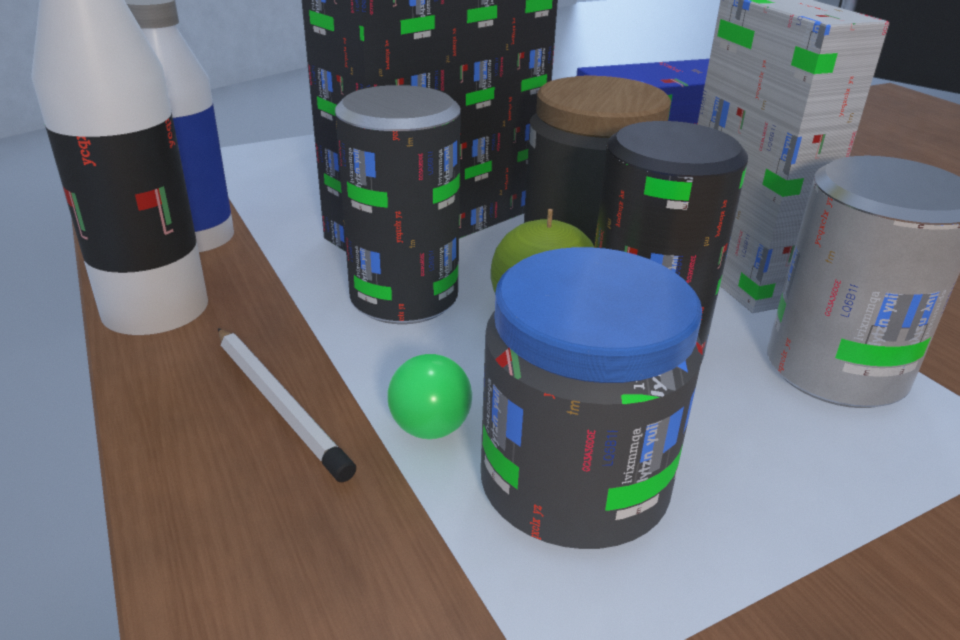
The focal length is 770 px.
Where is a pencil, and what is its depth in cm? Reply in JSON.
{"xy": [289, 409], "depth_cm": 36.5}
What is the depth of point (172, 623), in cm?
27.8
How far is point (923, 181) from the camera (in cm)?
36.1
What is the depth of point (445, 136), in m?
0.40
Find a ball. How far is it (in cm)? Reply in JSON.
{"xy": [429, 396], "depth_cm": 34.1}
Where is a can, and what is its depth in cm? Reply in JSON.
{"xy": [867, 280], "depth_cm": 35.3}
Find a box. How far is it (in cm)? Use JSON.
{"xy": [783, 121], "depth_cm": 41.5}
